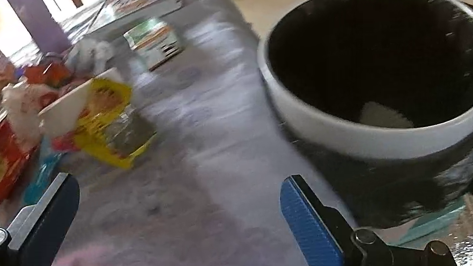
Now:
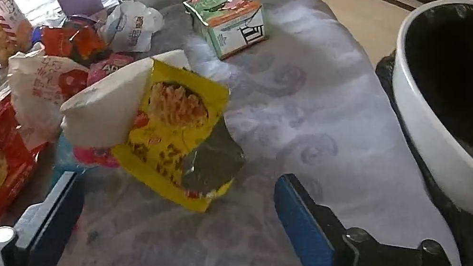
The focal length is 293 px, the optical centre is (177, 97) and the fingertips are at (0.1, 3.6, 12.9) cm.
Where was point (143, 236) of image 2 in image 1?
[94, 189]
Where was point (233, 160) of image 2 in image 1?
[138, 128]
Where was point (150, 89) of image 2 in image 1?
[90, 94]
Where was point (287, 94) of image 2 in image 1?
[186, 87]
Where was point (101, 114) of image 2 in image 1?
[62, 112]
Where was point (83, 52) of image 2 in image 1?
[54, 80]
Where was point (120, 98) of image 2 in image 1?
[72, 102]
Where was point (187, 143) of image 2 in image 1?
[110, 123]
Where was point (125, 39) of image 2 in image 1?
[85, 67]
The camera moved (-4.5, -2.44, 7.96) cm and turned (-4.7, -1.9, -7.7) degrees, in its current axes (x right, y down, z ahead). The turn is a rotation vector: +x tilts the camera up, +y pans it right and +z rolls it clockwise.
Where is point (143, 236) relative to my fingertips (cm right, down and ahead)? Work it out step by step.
Same point in image 1: (94, 189)
Lens distortion: large, but it mostly cancels out here
Corrected for the turn = (94, 189) rotated by (4.7, 1.9, 7.7) degrees = (96, 152)
Shift in y = 152 - 236 = -84 px
Pixels from centre = 152 - 97 = 55 px
Depth = (focal length · move down - pixels from centre · move ahead) / shift = (293 · (-2.44) - 55 · 7.96) / (-84) = (-714.92 - 437.8) / (-84) = -1152.72 / (-84) = 13.7 cm
Right of the camera ≈ -1.8 cm
Down from the camera ≈ 7.1 cm
From the fingertips = (right, down, depth) - fingertips = (-1.8, 7.1, 13.7) - (0.1, 3.6, 12.9) = (-1.9, 3.5, 0.8) cm
Is that point where the fingertips would close? no
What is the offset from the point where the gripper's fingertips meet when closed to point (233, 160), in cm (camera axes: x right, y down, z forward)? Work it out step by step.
Same point in image 1: (138, 128)
Lens distortion: small
Corrected for the turn = (138, 128) rotated by (4.7, 1.9, 7.7) degrees = (146, 99)
Shift in x = 146 - 233 = -87 px
Pixels from centre = 146 - 177 = -31 px
Depth = (focal length · move right - pixels from centre · move ahead) / shift = (293 · (-4.5) - (-31) · 7.96) / (-87) = (-1318.5 - (-246.76)) / (-87) = -1071.74 / (-87) = 12.3 cm
Right of the camera = (x - centre x) · depth / focal length = (233 - 177) · 12.3 / 293 = 2.4 cm
Down from the camera = (y - centre y) · depth / focal length = (160 - 97) · 12.3 / 293 = 2.6 cm
From the fingertips = (right, down, depth) - fingertips = (2.4, 2.6, 12.3) - (0.1, 3.6, 12.9) = (2.3, -1.0, -0.6) cm
Is that point where the fingertips would close? maybe
